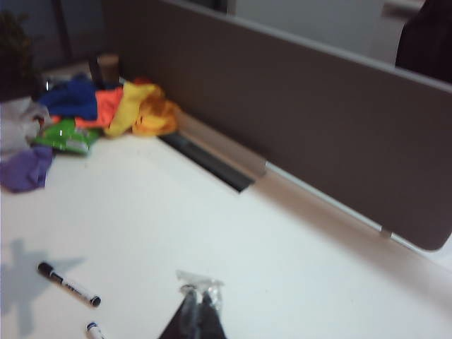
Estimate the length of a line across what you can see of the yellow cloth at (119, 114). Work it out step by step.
Actual span ~ 18.1 cm
Edges: (104, 132), (144, 85)
Span in the image = sqrt((144 - 104)**2 + (132 - 85)**2) = 62 px
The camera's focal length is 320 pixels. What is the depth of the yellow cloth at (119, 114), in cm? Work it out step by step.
Distance from the camera = focal length * actual span / span in the image = 320 * 18.1 / 62 = 93.4 cm
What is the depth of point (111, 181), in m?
0.82
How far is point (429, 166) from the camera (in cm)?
59.5
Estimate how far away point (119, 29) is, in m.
1.07
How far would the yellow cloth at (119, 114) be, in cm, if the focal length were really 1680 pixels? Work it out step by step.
Distance from the camera = focal length * actual span / span in the image = 1680 * 18.1 / 62 = 490.5 cm
